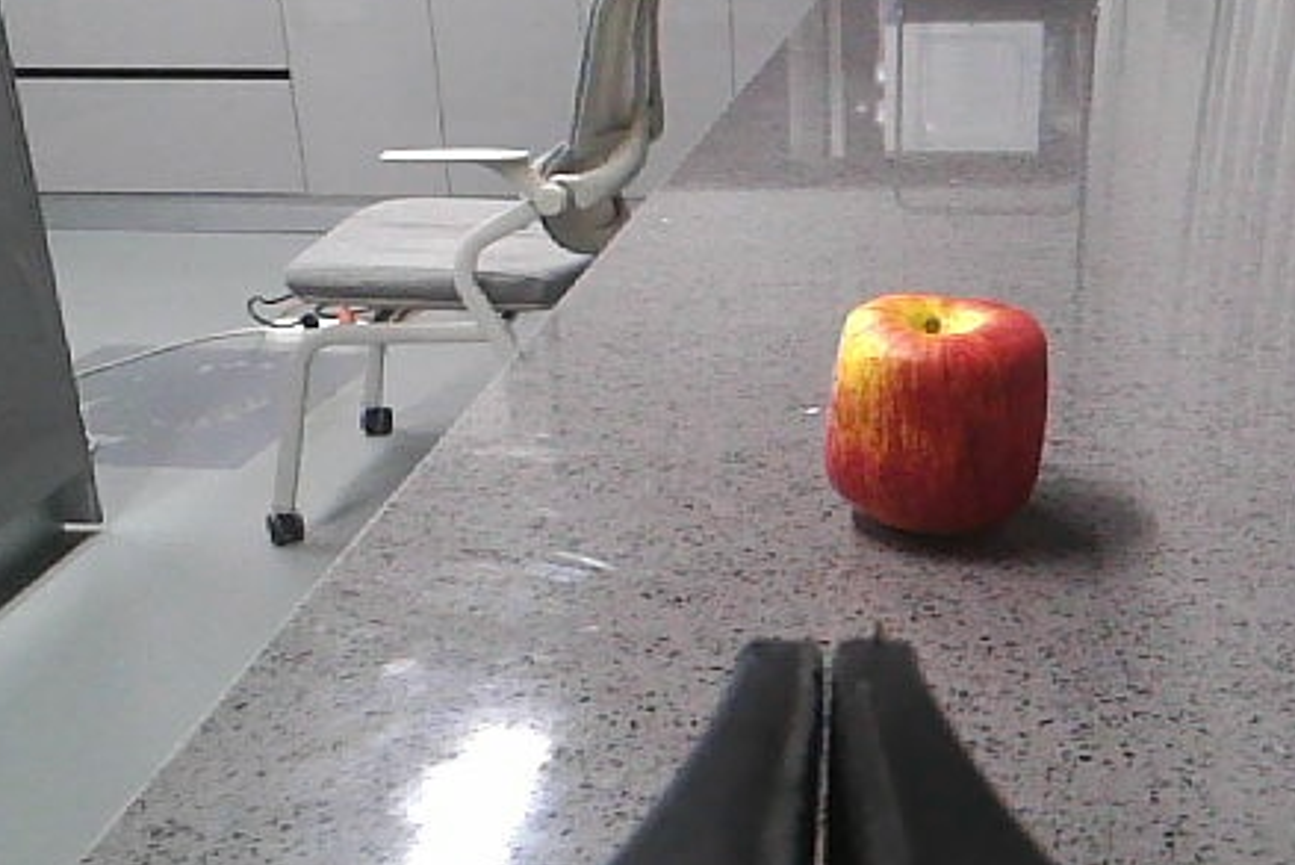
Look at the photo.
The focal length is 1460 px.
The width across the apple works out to 66 mm.
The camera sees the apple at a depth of 421 mm.
